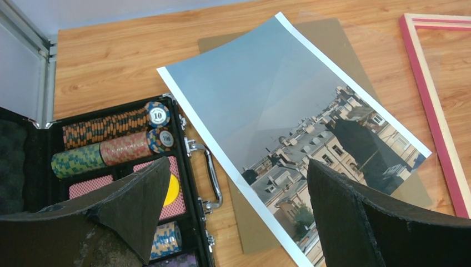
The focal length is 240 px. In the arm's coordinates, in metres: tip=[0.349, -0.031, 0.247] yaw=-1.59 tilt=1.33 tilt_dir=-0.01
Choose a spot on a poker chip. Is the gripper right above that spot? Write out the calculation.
Poker chip: pixel (158, 110)
Going straight down, the gripper lands at: (239, 213)
Offset right in the image ≈ -0.136 m
Offset up in the image ≈ 0.155 m
Image right, in the arm's axes = (cos(yaw), sin(yaw)) = (cos(-1.59), sin(-1.59)) = (-0.019, -1.000)
Image up, in the arm's axes = (-sin(yaw), cos(yaw)) = (1.000, -0.019)
Move = offset right × image right + offset up × image up = -0.136 × (-0.019, -1.000) + 0.155 × (1.000, -0.019) = (0.158, 0.133) m
Goal = tip + move = (0.349, -0.031) + (0.158, 0.133) = (0.507, 0.102) m
Distance to move = √(0.158² + 0.133²) = 0.207 m
Lined up (within 0.02 m)? 0.207 ≥ 0.02, so no
